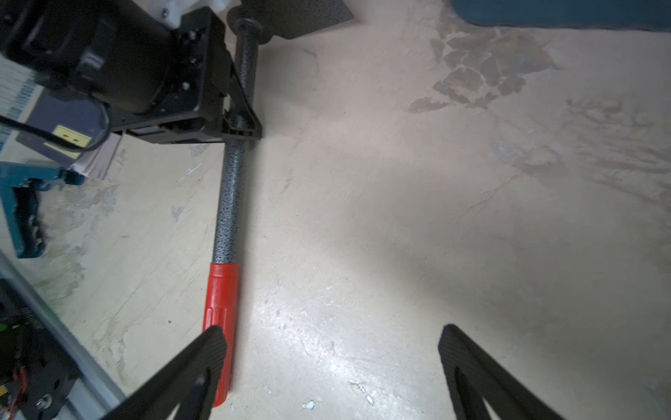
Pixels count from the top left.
Query: Which direction, right or left, do you sweep the red grip located at <219, 302> to get it closer to the gripper, as the camera sees it?
A. right
B. left
Result: A
Query: If pixels are streamed from the bottom row upward, does the speckled grey shaft located at <232, 195> arrive after the red grip located at <219, 302>?
A. no
B. yes
Result: B
Query: Tapping the red grip located at <219, 302> on its left edge sends it which way, away from the centre or toward the centre of the image?
A. away from the centre
B. toward the centre
Result: B
